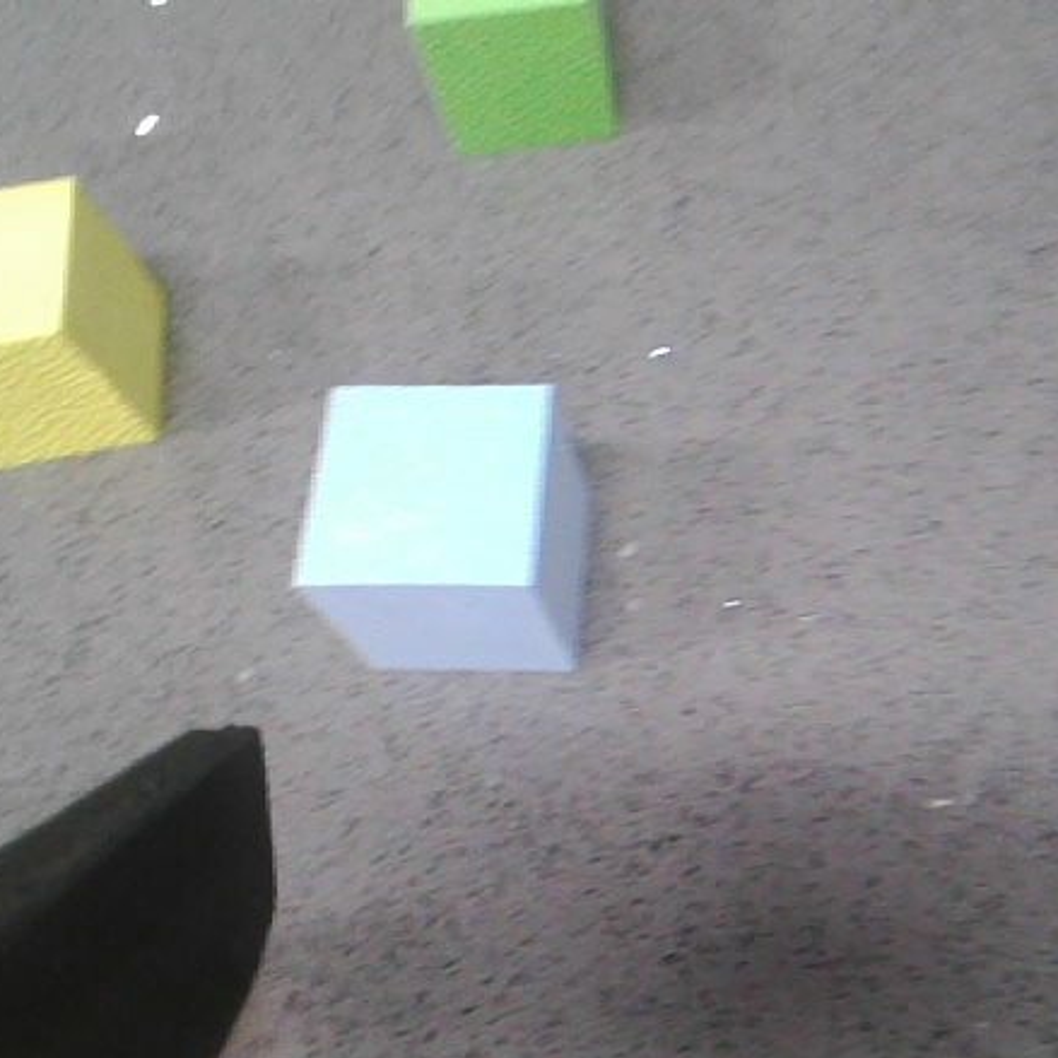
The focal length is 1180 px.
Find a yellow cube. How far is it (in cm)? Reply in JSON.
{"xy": [37, 319], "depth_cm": 34.3}
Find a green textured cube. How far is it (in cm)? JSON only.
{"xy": [519, 71], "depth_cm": 41.1}
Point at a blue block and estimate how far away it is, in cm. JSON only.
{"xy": [449, 504], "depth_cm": 30.0}
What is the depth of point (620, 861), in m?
0.316
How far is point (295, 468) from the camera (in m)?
0.384
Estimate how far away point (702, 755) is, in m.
0.327
